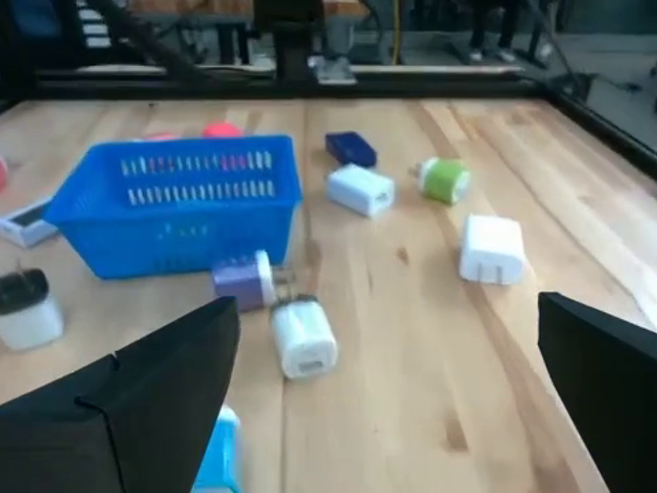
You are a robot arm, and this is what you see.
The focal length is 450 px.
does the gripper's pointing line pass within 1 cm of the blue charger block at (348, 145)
no

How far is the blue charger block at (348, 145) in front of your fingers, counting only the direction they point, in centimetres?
Around 36.5 cm to go.

